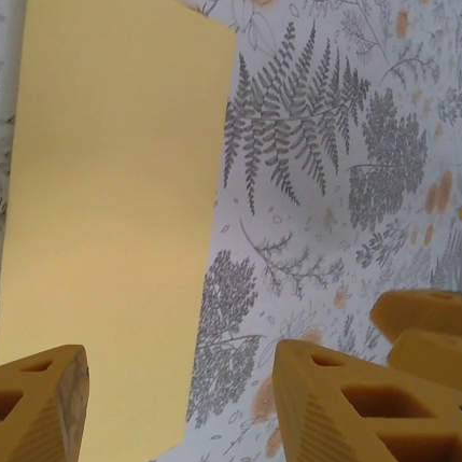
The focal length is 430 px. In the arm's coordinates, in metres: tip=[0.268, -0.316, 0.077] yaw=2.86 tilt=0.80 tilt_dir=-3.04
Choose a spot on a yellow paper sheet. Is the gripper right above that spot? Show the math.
Yellow paper sheet: pixel (127, 70)
Going straight down, the gripper lands at: (40, 287)
Gap right in the image ≈ 0.037 m
Gap up in the image ≈ 0.072 m
Image right, in the arm's axes = (cos(yaw), sin(yaw)) = (cos(2.86), sin(2.86)) = (-0.961, 0.278)
Image up, in the arm's axes = (-sin(yaw), cos(yaw)) = (-0.278, -0.961)
Move = gap right × image right + gap up × image up = 0.037 × (-0.961, 0.278) + 0.072 × (-0.278, -0.961) = (-0.056, -0.059) m
Target = tip + move = (0.268, -0.316) + (-0.056, -0.059) = (0.212, -0.375) m
Distance to move = √((-0.056)² + (-0.059)²) = 0.081 m
Lined up (within 0.02 m)? 0.081 ≥ 0.02, so no
